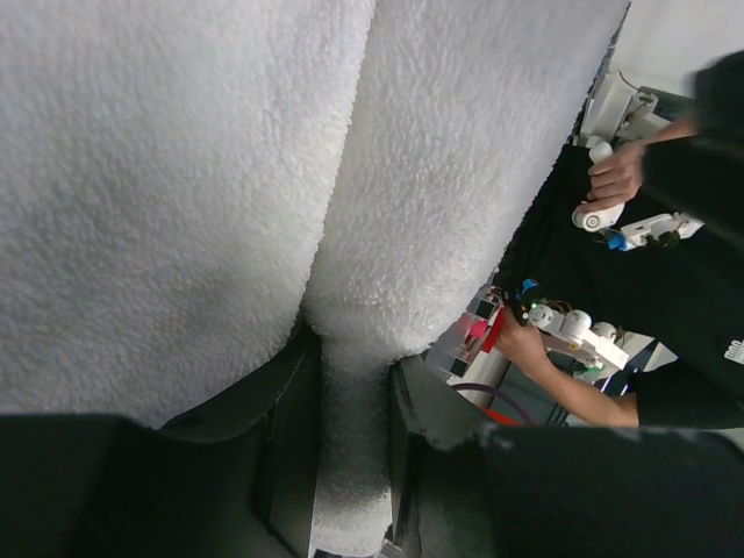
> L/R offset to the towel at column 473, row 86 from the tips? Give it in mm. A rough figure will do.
29 millimetres right
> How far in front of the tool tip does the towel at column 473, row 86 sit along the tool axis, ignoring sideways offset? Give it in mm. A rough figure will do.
20 millimetres
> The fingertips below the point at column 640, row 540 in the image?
no
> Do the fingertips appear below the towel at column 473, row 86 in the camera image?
yes
